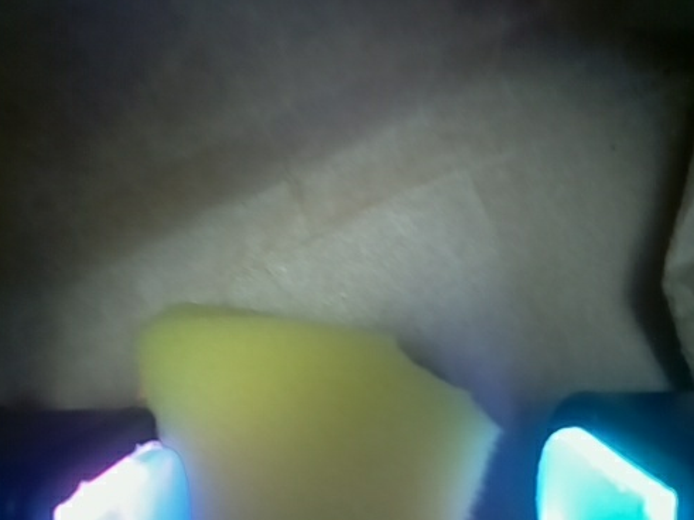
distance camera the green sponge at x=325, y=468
2.9 inches
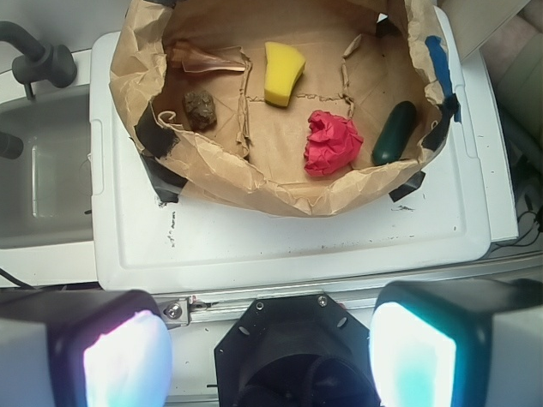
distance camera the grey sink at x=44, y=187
13.8 inches
